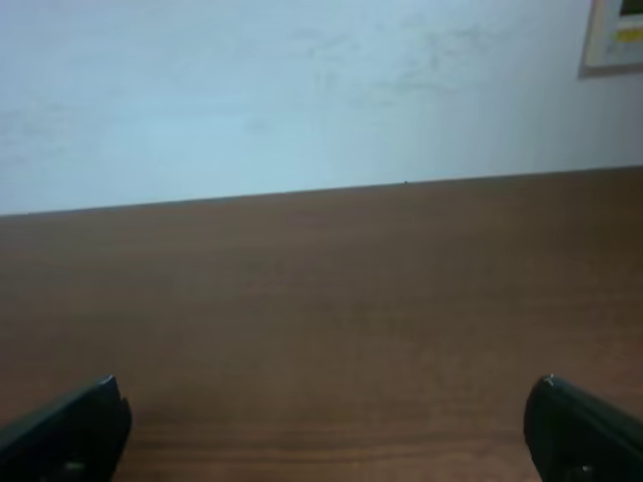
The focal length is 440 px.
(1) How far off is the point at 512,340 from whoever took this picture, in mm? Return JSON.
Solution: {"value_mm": 340}
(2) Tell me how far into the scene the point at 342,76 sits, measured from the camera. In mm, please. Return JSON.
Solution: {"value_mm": 563}
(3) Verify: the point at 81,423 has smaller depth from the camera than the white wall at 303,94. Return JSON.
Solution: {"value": true}
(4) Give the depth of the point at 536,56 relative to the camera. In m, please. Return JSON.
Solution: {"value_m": 0.558}
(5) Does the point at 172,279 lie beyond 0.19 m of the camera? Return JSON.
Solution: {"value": true}
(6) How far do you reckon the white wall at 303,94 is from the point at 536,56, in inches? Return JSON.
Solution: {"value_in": 12.1}
